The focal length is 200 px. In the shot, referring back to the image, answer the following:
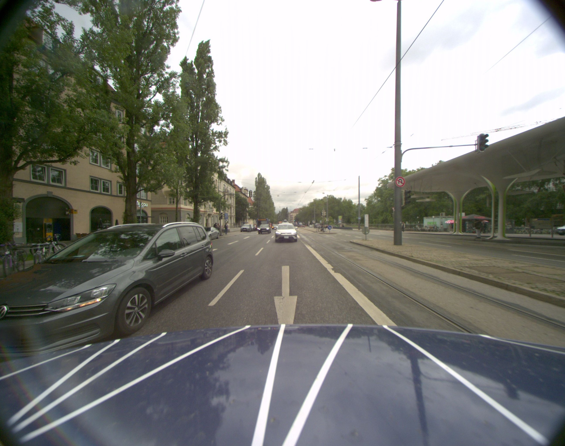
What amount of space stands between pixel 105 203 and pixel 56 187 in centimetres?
501

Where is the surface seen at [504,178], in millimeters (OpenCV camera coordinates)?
(18144, -3883, 16329)

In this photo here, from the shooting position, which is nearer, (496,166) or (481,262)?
(481,262)

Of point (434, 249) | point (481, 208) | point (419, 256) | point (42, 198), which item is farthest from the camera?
point (481, 208)

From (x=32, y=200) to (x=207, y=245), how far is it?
2094cm

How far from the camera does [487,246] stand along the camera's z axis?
1421 centimetres

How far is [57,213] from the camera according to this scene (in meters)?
17.9

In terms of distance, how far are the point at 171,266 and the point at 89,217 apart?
81.6 ft

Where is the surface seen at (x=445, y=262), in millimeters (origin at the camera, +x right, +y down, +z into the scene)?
(5822, 1338, 7152)

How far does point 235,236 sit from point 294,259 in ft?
62.0

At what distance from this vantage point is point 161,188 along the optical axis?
1708 centimetres

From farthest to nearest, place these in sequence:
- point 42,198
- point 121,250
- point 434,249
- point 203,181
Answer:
point 203,181 > point 42,198 > point 434,249 > point 121,250

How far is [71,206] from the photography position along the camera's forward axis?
19.0 meters

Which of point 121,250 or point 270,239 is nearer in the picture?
point 121,250

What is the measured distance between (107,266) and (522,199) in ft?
224

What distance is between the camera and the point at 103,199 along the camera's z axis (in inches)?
879

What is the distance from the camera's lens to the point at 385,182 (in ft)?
259

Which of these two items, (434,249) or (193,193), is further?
(193,193)

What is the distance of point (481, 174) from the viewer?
676 inches

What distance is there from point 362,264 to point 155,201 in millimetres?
42757

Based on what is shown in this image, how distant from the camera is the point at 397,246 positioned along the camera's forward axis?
36.7ft

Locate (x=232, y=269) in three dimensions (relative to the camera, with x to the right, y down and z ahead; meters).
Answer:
(-1.97, 1.67, 7.59)

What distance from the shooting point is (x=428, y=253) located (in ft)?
29.9
